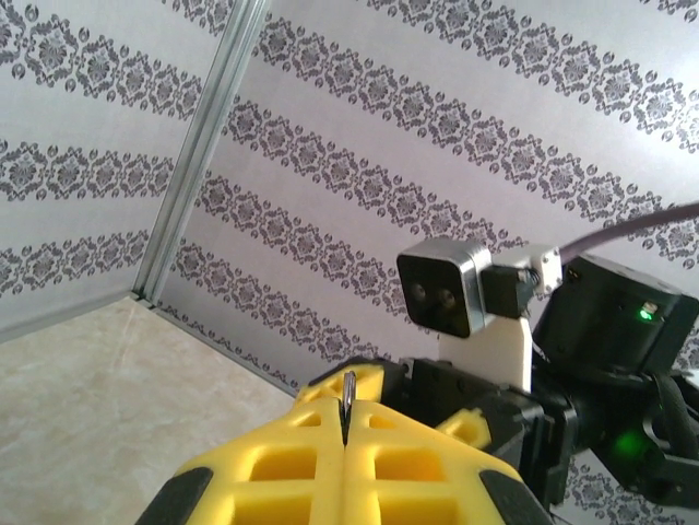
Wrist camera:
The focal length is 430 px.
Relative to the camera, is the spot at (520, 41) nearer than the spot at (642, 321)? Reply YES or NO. NO
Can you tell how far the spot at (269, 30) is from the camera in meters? ~0.674 m
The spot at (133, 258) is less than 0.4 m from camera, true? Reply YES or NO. NO
